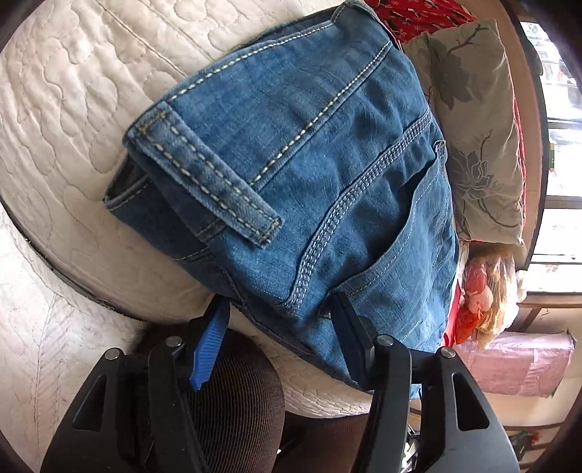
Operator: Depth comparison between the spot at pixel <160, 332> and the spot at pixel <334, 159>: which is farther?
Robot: the spot at pixel <160, 332>
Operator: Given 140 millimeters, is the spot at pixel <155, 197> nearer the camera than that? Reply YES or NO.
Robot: YES
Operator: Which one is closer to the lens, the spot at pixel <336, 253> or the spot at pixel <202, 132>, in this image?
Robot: the spot at pixel <202, 132>
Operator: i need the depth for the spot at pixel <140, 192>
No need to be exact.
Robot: roughly 59 millimeters
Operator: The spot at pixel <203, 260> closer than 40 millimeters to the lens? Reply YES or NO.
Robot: NO
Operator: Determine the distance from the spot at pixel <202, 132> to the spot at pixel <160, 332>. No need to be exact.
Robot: roughly 132 millimeters
